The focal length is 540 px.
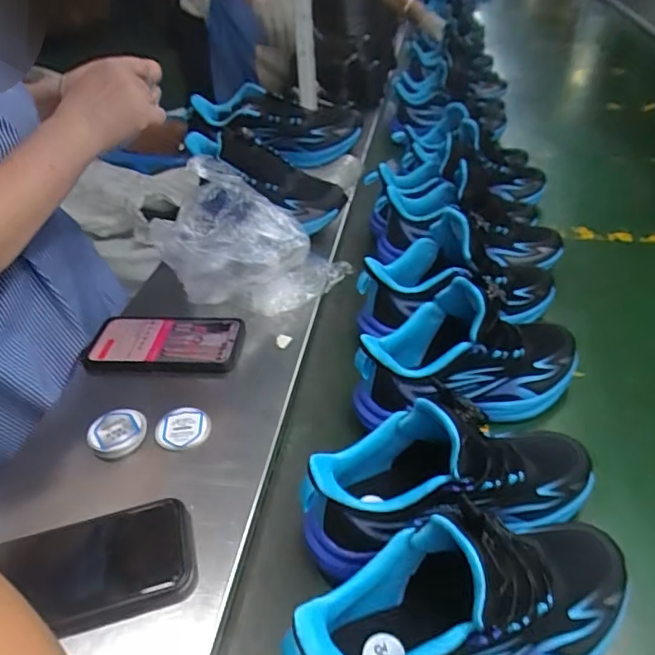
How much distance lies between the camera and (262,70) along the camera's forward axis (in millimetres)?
1428

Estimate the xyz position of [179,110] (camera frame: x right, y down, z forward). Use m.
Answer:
(-0.476, -0.696, 1.732)

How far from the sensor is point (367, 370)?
48.0 cm

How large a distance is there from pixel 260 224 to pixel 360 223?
0.595ft

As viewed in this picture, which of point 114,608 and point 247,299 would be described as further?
point 247,299

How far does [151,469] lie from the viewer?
1.585ft

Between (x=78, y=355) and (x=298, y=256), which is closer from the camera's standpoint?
(x=78, y=355)

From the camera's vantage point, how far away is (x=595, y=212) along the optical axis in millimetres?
930

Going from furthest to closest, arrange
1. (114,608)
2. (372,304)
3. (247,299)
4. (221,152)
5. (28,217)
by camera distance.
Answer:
(221,152) → (247,299) → (372,304) → (28,217) → (114,608)

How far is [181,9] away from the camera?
141.7cm

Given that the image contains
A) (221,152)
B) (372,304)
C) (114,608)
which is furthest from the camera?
(221,152)

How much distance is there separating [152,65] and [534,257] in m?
0.516

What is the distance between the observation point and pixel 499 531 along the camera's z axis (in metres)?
0.300

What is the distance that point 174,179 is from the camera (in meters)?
1.468

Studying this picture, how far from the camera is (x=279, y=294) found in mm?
651

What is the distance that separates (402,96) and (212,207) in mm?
592

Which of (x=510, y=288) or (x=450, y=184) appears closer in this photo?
(x=510, y=288)

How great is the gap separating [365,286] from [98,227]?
3.059 ft

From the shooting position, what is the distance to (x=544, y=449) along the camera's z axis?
0.449 metres

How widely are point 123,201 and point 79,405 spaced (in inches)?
29.12

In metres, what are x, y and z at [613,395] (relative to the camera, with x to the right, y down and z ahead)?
(0.299, 0.071, 0.564)

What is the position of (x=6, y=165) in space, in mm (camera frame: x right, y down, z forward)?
(-286, -144, 480)

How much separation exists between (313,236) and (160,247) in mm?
239
